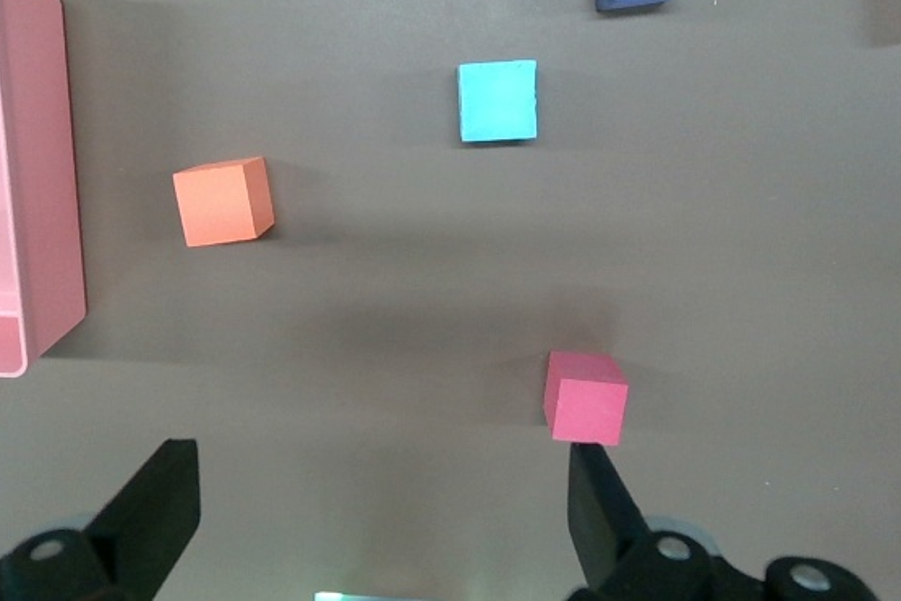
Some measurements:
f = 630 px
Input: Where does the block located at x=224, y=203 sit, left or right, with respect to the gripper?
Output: Left.
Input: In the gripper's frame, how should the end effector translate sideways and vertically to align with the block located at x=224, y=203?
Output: 15.5 centimeters left, 4.4 centimeters up.
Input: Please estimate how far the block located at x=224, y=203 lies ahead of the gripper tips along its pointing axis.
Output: 35.3 centimeters.
